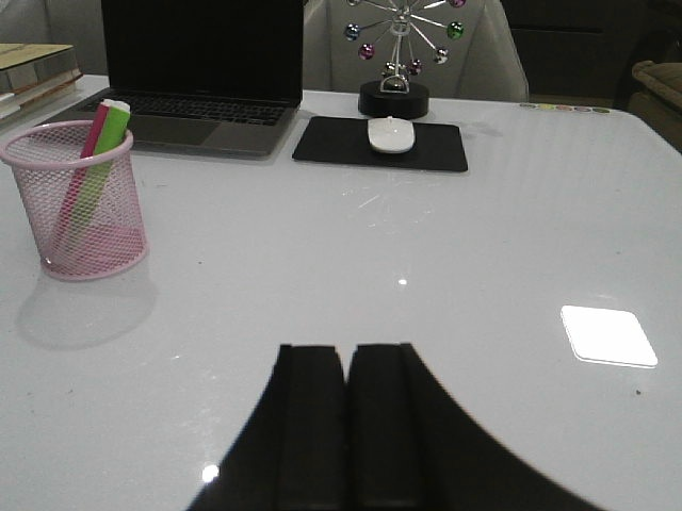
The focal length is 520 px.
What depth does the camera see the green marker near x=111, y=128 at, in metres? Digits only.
0.40
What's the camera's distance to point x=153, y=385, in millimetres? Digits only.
321
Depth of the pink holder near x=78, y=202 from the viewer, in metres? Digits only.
0.38
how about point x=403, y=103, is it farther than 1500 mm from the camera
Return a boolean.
false
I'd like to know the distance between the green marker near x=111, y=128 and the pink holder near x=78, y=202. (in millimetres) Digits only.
64
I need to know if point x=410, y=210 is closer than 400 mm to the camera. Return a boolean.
false
